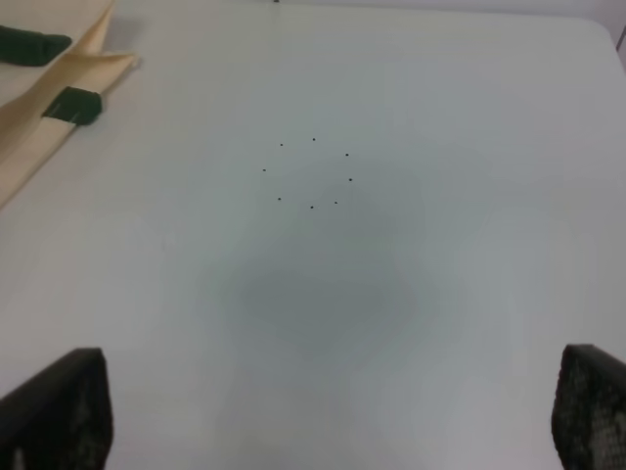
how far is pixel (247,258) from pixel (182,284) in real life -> 4.8 cm
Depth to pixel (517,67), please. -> 57.9 cm
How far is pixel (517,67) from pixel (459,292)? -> 28.4 cm
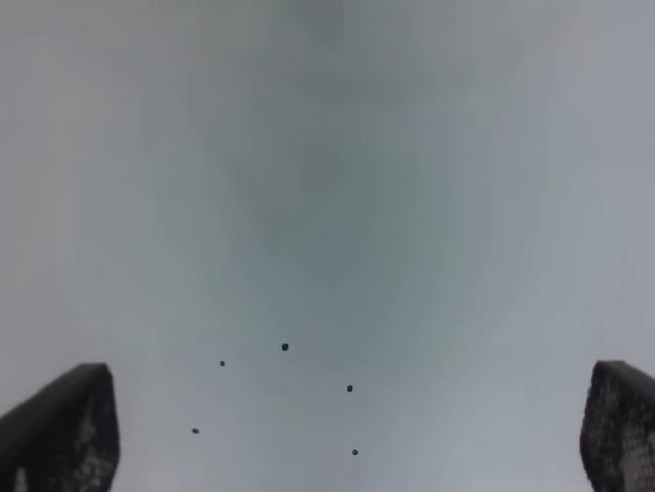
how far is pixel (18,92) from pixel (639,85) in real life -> 25.1 cm
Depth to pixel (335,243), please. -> 26.1 cm
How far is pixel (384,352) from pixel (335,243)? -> 5.0 cm
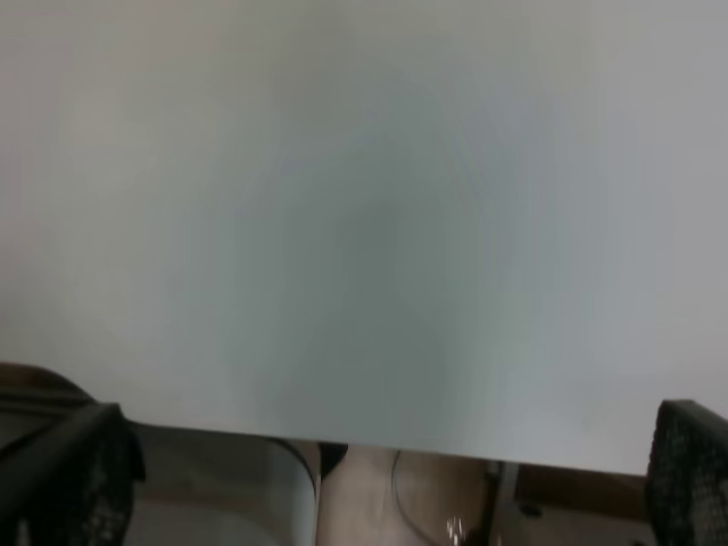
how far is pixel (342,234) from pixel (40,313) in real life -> 13.9 cm
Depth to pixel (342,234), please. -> 30.8 cm
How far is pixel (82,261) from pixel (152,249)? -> 3.2 cm
